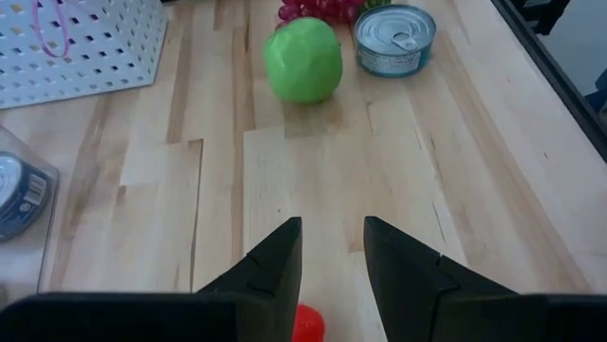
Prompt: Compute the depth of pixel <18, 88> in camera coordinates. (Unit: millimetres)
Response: 366 millimetres from the camera.

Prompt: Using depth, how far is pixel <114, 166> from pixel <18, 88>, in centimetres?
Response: The distance is about 17.6 centimetres.

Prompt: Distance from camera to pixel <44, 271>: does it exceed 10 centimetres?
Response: Yep

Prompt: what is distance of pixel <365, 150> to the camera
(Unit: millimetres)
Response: Somewhere near 297 millimetres.

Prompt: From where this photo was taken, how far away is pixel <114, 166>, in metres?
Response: It's roughly 0.325 metres from the lens.

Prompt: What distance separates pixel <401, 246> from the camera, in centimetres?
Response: Depth: 8.0 centimetres.

